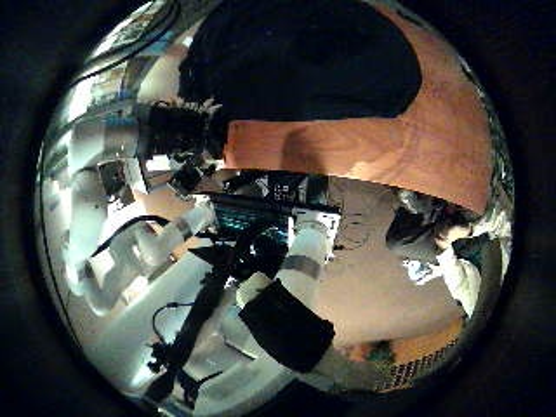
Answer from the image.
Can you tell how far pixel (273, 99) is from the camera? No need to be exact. 0.21 m
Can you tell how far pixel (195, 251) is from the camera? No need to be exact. 0.47 m
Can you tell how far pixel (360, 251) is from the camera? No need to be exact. 1.10 m
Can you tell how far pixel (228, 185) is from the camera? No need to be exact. 0.50 m
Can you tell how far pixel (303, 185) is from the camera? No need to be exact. 0.71 m
